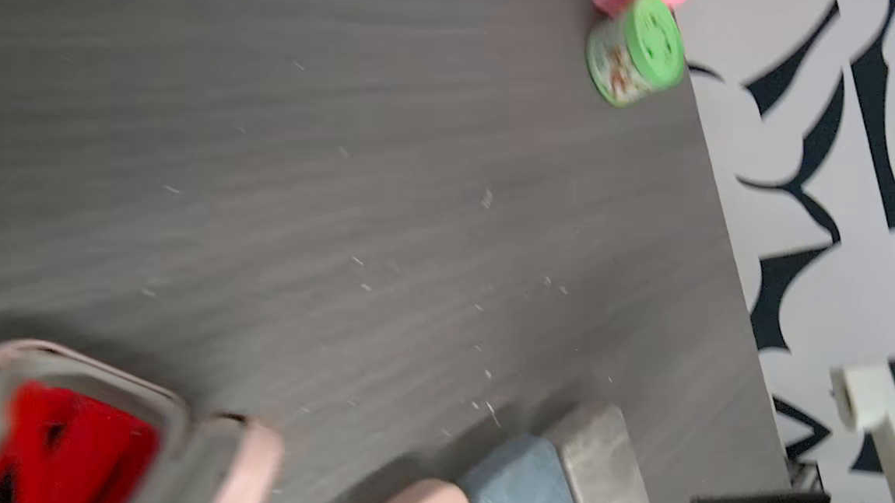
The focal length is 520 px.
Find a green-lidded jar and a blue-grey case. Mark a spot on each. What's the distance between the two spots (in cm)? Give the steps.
Green-lidded jar: pixel (637, 58), depth ≈ 42.0 cm
Blue-grey case: pixel (517, 489), depth ≈ 30.2 cm
Offset in the image plane ≈ 30.7 cm
Depth offset = 42.0 - 30.2 = 11.8 cm
Total distance = √(offset in the image plane² + depth offset²) = √(30.7² + 11.8²) = 32.9 cm
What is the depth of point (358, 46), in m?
0.30
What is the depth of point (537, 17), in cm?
41.0
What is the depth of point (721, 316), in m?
0.55
